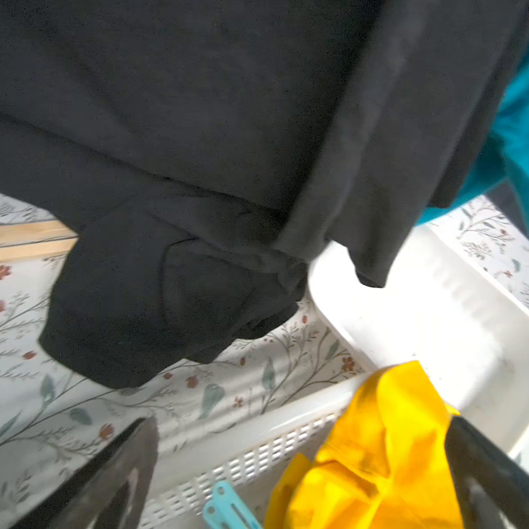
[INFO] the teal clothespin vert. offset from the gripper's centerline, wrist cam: 12.7 cm down
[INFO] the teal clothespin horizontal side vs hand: Left
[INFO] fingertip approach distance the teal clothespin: 3.9 cm
